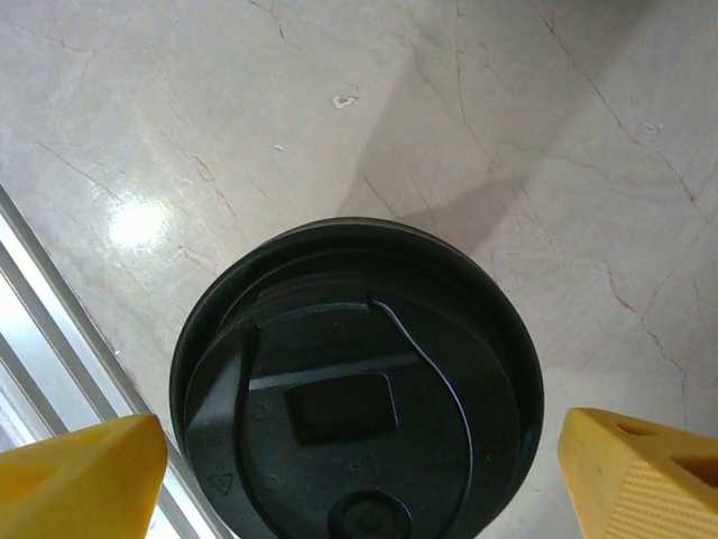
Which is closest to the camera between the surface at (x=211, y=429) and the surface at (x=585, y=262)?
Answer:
the surface at (x=211, y=429)
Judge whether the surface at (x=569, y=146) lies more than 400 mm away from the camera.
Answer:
no
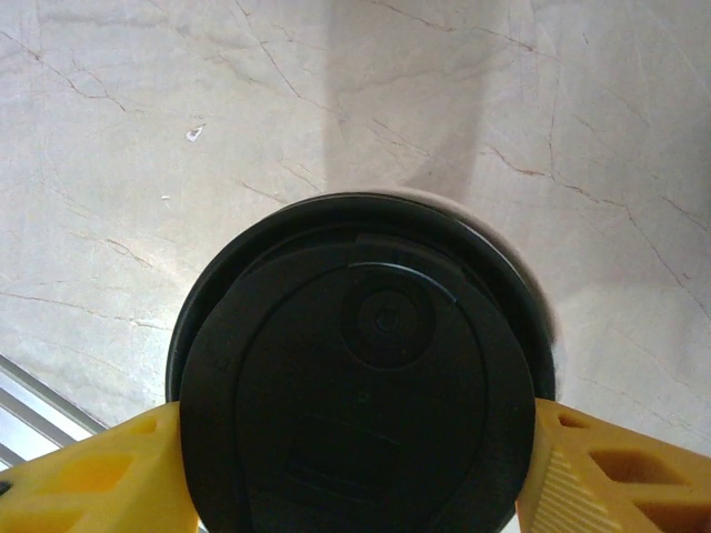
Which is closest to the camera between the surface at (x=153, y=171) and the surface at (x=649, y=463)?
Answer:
the surface at (x=649, y=463)
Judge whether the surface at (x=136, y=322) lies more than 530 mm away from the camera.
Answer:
no
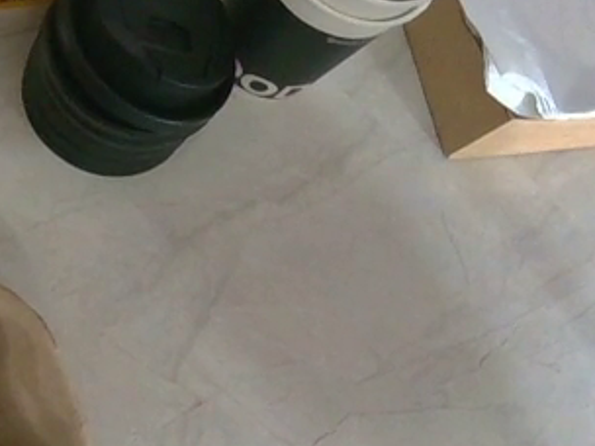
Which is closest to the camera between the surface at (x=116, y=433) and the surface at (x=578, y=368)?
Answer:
the surface at (x=116, y=433)
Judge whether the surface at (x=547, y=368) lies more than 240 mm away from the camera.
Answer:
yes
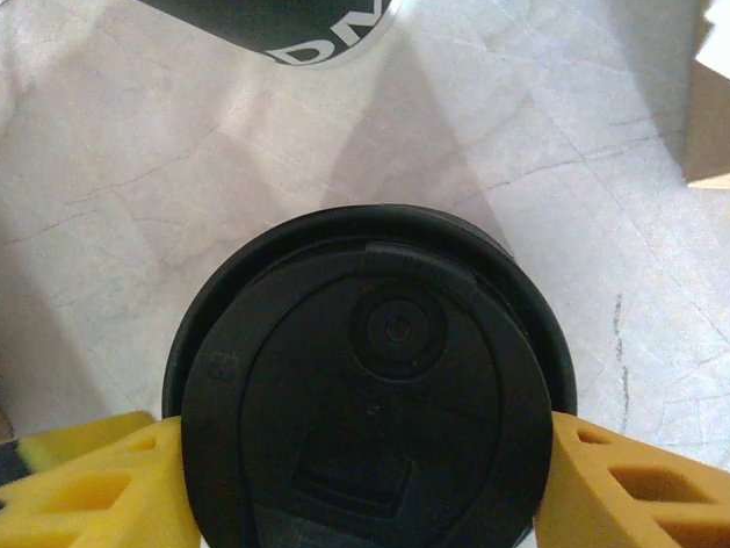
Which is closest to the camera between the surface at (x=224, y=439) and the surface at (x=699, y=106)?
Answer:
the surface at (x=224, y=439)
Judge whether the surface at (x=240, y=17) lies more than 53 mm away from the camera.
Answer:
yes
